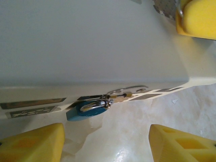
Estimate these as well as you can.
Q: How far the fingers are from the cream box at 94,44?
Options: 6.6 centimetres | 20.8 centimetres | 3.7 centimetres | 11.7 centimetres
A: 6.6 centimetres
